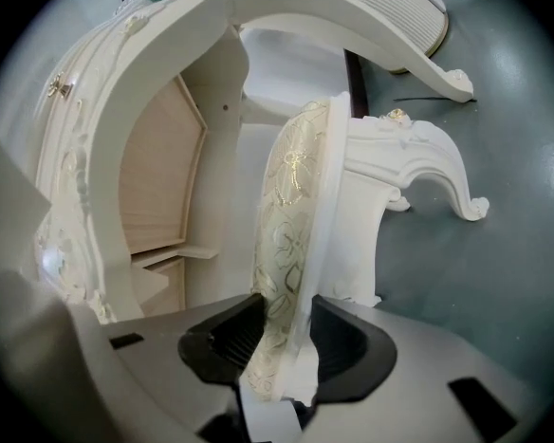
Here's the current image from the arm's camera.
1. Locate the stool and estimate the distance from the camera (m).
(298, 193), 0.095 m
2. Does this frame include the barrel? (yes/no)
no
